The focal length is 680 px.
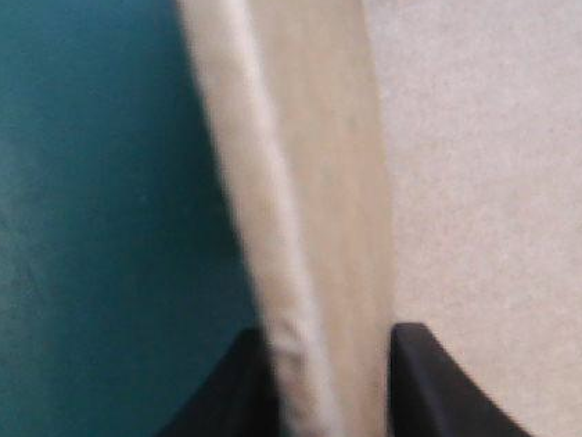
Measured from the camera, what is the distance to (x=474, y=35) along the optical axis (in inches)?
6.14

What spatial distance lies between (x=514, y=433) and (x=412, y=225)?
3.58 inches

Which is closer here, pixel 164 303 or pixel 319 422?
pixel 319 422

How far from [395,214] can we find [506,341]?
0.158ft

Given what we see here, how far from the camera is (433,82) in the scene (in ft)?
0.520

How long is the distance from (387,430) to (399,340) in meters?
0.016

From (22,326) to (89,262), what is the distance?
2.2cm

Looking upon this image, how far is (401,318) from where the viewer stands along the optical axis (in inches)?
6.91

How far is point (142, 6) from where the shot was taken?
0.150m

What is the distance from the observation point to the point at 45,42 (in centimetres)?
15.1

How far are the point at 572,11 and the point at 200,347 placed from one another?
0.122 metres

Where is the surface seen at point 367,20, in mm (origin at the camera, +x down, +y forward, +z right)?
(-45, 154, 17)

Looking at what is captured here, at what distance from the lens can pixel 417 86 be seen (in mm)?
158

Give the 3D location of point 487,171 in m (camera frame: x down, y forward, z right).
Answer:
(-0.012, 0.166, 0.048)

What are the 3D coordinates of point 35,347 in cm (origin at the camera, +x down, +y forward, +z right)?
(3.1, 17.2, -6.2)

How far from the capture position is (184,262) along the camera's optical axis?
16.9cm

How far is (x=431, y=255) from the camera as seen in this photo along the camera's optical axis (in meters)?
0.172

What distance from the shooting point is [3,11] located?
14.9cm

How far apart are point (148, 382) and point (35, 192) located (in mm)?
55

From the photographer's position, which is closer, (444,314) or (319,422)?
(319,422)
